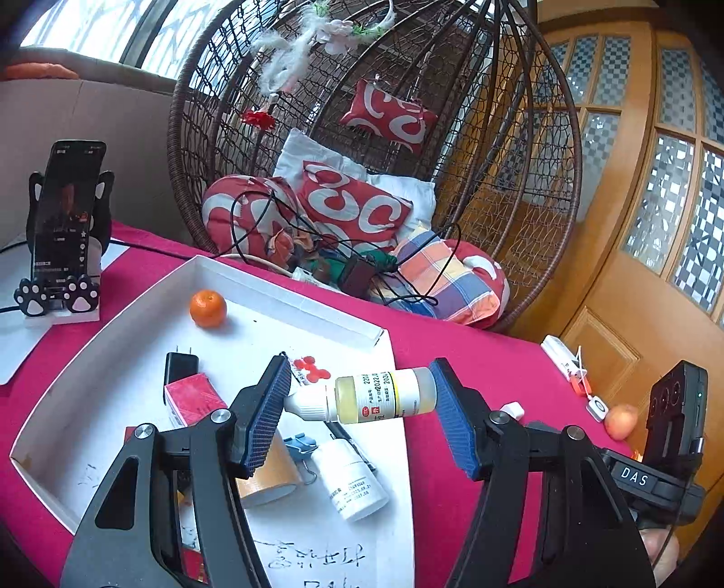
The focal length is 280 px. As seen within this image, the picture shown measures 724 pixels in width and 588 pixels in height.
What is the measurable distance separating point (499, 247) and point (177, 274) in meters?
0.814

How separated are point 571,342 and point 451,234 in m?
0.535

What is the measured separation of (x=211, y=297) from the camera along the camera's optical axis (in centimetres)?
25.2

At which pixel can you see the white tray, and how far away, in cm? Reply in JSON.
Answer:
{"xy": [136, 317], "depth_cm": 18.9}

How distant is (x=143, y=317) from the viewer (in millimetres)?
200

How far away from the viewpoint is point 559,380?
49.8 centimetres

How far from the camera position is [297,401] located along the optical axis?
0.327 ft

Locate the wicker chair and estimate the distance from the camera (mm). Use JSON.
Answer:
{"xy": [371, 136], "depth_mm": 919}

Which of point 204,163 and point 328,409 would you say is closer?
point 328,409

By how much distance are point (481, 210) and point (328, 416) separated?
3.136 feet

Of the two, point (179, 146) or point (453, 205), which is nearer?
point (179, 146)

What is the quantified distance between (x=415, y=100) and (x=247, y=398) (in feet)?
3.500

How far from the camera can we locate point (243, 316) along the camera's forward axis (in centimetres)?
29.9

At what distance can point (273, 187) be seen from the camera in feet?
1.861

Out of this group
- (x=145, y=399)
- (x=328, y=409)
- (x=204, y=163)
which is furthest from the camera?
(x=204, y=163)

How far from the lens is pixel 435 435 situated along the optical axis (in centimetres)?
26.5

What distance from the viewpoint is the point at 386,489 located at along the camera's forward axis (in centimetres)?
17.6

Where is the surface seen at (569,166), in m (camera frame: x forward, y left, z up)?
(0.557, -0.595, 0.367)

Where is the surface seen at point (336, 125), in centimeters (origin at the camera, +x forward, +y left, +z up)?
(86.4, 8.0, 61.3)
